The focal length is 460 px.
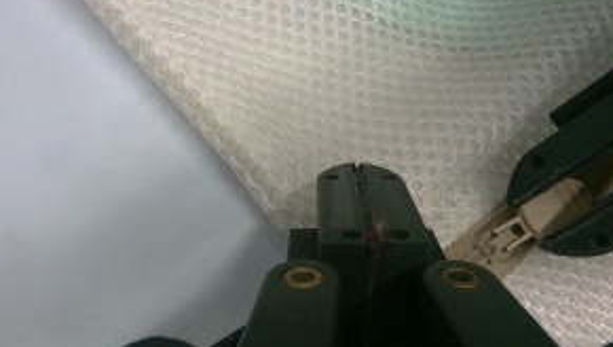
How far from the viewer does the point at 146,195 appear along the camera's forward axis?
4.49 inches

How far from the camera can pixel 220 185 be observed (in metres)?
0.117

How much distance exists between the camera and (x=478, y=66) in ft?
0.452

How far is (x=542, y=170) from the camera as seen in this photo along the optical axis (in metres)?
0.103

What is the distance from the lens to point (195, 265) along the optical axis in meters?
0.108

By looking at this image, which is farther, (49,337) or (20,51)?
(20,51)

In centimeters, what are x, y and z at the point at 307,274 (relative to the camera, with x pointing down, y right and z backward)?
(1.5, 0.0, -6.9)

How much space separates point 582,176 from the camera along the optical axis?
105mm

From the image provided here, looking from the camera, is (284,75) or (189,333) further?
(284,75)

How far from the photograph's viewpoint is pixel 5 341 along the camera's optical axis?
0.317 feet

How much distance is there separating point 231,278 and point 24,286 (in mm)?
46

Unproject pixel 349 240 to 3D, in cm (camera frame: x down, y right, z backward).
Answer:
(1.1, 0.7, -7.3)

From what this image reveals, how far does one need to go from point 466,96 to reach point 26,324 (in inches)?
4.91

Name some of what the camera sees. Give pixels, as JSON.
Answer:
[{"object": "mesh bag", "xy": [415, 53]}]

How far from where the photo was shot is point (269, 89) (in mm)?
128

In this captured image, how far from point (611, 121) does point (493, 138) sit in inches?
1.29

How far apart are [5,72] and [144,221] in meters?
0.059
